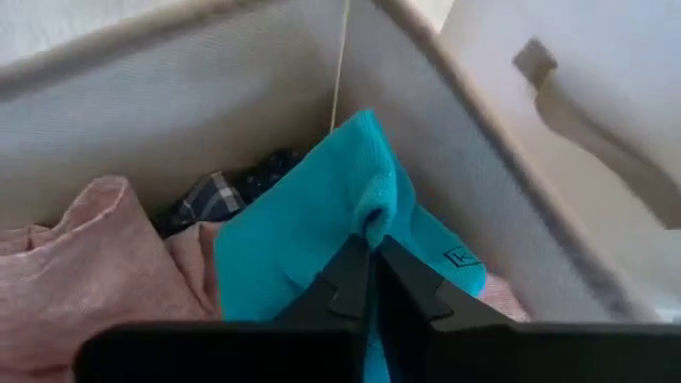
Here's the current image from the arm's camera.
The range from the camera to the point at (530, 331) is 4 centimetres.
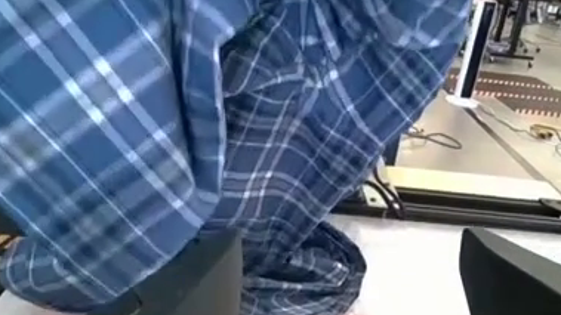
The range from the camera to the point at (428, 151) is 333 centimetres.
